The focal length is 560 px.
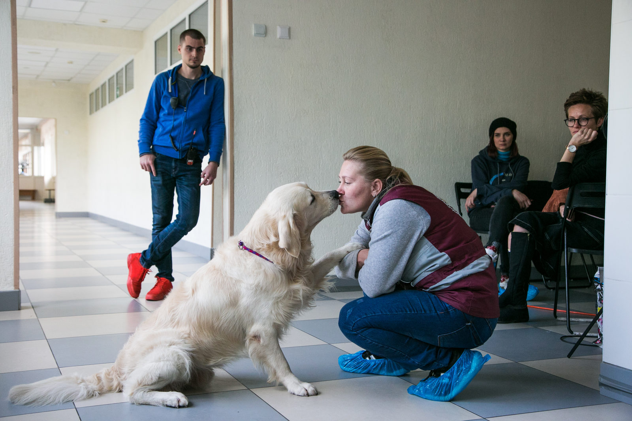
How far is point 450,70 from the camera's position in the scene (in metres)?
4.49

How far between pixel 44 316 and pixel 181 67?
1.86 meters

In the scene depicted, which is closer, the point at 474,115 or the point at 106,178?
the point at 474,115

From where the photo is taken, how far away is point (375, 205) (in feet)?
7.02

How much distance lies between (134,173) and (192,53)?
18.5 feet

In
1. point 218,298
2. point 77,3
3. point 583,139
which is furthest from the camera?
point 77,3

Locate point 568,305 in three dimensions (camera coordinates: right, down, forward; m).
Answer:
(1.31, 0.49, 2.89)

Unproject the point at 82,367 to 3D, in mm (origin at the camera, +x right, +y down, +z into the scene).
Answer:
(-977, 660, 2338)

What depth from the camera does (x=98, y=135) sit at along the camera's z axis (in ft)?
39.2

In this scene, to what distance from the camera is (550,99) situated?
15.8ft

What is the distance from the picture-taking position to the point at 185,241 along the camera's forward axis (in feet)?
22.1

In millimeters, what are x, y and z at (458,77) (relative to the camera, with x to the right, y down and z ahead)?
(1156, -1078, 4520)

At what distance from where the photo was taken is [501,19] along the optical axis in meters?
4.62

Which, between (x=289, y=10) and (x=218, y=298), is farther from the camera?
(x=289, y=10)

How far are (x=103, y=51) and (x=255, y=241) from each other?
323 inches

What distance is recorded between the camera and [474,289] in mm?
1993

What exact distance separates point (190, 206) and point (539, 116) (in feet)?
9.97

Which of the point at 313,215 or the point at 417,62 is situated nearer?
the point at 313,215

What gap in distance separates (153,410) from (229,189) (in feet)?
7.28

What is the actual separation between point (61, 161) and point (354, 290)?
428 inches

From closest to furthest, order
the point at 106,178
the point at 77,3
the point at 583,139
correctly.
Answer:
the point at 583,139 < the point at 77,3 < the point at 106,178

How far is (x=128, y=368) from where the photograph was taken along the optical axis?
6.36 feet

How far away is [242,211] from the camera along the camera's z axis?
3977 millimetres
